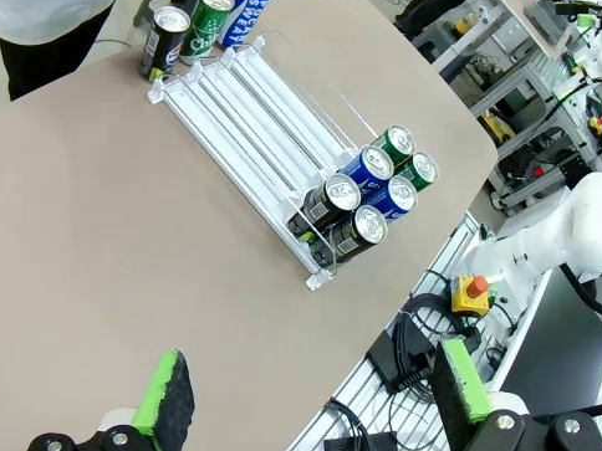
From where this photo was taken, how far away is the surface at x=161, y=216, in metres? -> Close to 0.569 m.
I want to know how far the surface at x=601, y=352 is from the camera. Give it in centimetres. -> That's 112.3 cm.
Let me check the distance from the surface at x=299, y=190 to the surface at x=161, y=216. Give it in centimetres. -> About 22.0 cm apart.
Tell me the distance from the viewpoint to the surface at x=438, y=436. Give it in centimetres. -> Maybe 81.9 cm.
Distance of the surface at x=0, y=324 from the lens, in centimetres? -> 42.1 cm.
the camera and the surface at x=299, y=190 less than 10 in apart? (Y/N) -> N
